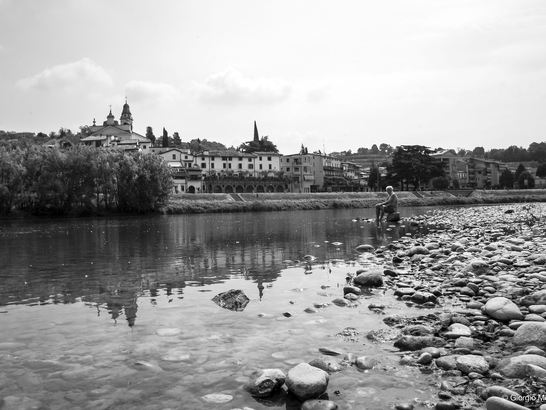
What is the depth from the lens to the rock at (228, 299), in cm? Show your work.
Opposite edges: (214, 296), (246, 305)
Actual size across the line of sight ~ 16.0 cm
Apparent size = sqrt((246 - 214)**2 + (305 - 296)**2) = 33 px
Focal length ~ 500 px
Distance from the camera = focal length * actual size / apparent size = 500 * 16.0 / 33 = 242.4 cm
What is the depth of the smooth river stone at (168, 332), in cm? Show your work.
Opposite edges: (155, 332), (180, 331)
Actual size across the line of sight ~ 9.6 cm
Apparent size = sqrt((180 - 155)**2 + (332 - 331)**2) = 25 px
Distance from the camera = focal length * actual size / apparent size = 500 * 9.6 / 25 = 192.0 cm
